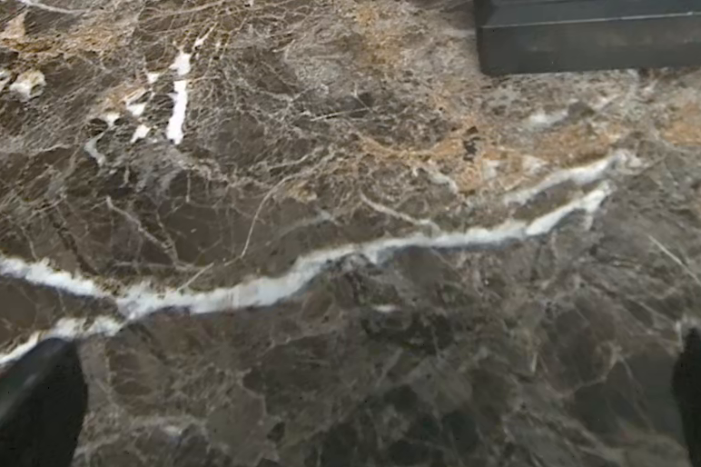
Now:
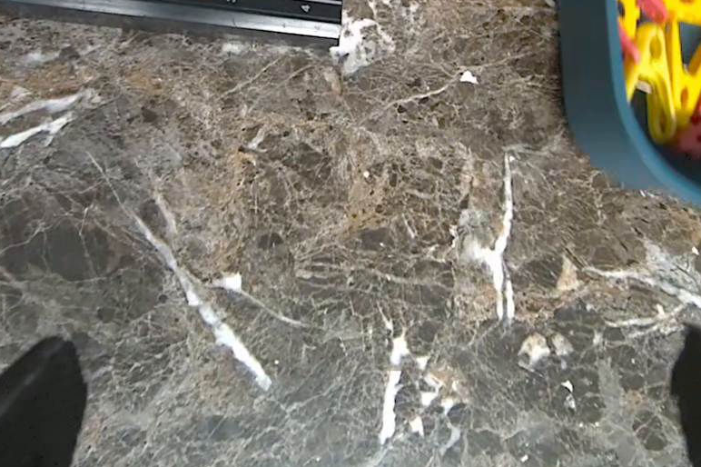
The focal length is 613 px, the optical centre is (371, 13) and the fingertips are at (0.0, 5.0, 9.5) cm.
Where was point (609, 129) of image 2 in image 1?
out of view
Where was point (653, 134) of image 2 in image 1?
out of view
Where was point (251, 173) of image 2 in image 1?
out of view
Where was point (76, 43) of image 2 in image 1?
[585, 96]
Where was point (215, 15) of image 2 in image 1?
out of view
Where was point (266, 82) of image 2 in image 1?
out of view
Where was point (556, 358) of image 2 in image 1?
out of view
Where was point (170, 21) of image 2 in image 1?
out of view
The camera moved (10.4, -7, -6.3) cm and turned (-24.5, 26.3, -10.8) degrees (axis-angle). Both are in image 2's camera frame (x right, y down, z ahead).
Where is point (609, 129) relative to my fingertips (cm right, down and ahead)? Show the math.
Match in image 1: out of view, so can't triangulate
Estimated depth: about 27.2 cm
Right of the camera: about 10.6 cm
Down from the camera: about 4.8 cm
Offset = (right, down, depth) - fingertips = (10.6, 4.8, 27.2) - (0.0, 5.0, 9.5) = (10.6, -0.2, 17.7) cm
Between the fingers? no
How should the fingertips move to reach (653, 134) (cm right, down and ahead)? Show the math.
Match in image 1: out of view, so can't triangulate
Estimated depth: about 31.8 cm
Right of the camera: about 14.7 cm
Down from the camera: about 5.9 cm
Offset = (right, down, depth) - fingertips = (14.7, 5.9, 31.8) - (0.0, 5.0, 9.5) = (14.7, 0.9, 22.3) cm
Between the fingers? no
